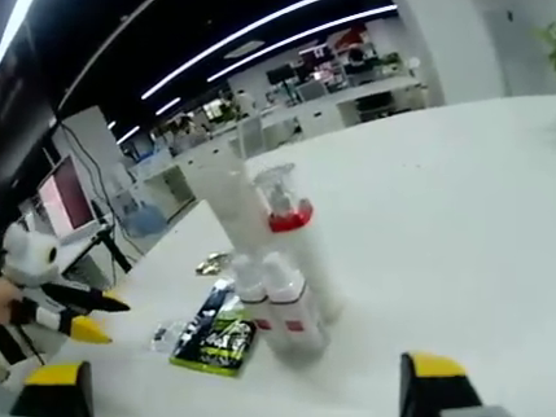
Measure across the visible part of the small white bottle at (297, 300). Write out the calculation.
Actual span ≈ 3.5 cm
Edge pixels: (274, 311), (312, 294)
Apparent span = √((312 − 274)² + (311 − 294)²) = 42 px
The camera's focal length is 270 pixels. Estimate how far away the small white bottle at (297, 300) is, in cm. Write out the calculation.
Distance from the camera = focal length × actual span ÷ apparent span = 270 × 3.5 ÷ 42 = 22.5 cm
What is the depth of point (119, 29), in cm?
218.9
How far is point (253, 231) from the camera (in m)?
0.254
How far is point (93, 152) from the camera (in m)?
3.905
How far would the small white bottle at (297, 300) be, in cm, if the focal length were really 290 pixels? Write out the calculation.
Distance from the camera = focal length × actual span ÷ apparent span = 290 × 3.5 ÷ 42 = 24.2 cm
